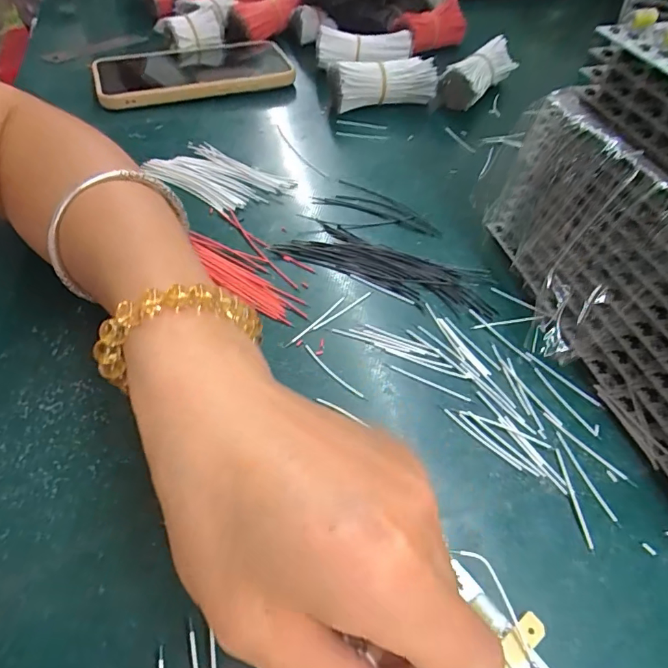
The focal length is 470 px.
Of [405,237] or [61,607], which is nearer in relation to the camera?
[61,607]

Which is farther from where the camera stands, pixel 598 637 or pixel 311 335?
pixel 311 335

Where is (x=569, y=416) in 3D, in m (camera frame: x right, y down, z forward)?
(0.111, 0.039, 0.221)

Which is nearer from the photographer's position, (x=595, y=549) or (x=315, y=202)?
(x=595, y=549)

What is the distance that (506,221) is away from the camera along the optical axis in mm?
310

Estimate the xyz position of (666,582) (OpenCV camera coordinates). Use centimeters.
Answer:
(12.7, 9.5, 17.8)

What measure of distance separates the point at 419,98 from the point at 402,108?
0.055 ft

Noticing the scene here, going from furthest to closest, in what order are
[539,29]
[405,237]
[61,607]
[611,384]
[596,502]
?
1. [539,29]
2. [405,237]
3. [611,384]
4. [596,502]
5. [61,607]

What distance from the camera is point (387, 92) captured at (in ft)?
1.312

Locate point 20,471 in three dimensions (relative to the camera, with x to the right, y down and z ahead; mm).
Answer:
(-129, 57, 193)

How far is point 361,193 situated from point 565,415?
196 millimetres

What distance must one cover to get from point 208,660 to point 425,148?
0.356 meters

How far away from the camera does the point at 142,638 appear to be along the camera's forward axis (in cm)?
15.8

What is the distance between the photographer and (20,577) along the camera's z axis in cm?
17.0

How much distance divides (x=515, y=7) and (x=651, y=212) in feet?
2.114

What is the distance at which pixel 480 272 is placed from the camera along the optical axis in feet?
0.913

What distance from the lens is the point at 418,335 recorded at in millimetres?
249

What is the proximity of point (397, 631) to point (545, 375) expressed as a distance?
0.538 feet

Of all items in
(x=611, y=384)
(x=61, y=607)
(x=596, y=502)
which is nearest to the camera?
(x=61, y=607)

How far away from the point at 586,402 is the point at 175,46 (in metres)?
0.462

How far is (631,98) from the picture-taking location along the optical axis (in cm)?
23.5

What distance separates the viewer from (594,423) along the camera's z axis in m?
0.220

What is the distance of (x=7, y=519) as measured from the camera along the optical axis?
7.13 inches
